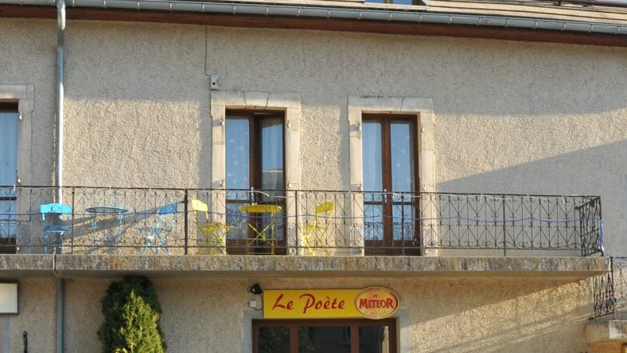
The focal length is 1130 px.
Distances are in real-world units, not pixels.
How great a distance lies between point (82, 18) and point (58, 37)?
1.48 feet

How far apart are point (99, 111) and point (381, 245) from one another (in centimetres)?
459

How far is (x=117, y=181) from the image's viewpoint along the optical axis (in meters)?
17.0

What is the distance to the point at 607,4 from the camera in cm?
1919

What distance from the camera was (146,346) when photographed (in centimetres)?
1574

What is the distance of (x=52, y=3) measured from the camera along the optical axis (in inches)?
667

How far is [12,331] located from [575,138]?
29.7ft

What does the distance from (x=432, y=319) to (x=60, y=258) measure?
5.45 meters

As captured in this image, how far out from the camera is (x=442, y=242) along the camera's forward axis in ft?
56.8

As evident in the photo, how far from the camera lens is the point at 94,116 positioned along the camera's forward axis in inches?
675

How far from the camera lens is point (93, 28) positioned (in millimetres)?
17356

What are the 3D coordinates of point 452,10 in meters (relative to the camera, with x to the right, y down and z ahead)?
(2.19, -2.59, 17.87)

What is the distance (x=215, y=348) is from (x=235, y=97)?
3.77 metres

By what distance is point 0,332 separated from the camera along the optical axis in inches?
645

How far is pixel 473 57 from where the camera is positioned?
18071mm

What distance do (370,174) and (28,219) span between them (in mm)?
5064

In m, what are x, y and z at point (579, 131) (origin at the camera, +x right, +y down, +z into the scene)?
(4.29, -0.75, 18.06)

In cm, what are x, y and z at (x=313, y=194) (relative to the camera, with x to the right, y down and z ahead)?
(2, 28, 1733)
